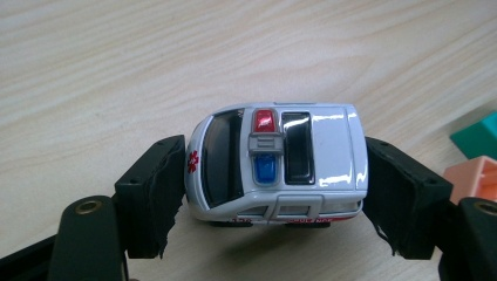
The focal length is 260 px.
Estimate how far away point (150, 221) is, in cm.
6.5
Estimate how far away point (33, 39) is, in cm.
15.1
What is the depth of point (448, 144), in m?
0.12
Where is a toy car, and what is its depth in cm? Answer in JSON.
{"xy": [277, 168], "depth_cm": 7.1}
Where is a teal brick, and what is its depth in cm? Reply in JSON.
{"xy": [475, 139], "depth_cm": 11.1}
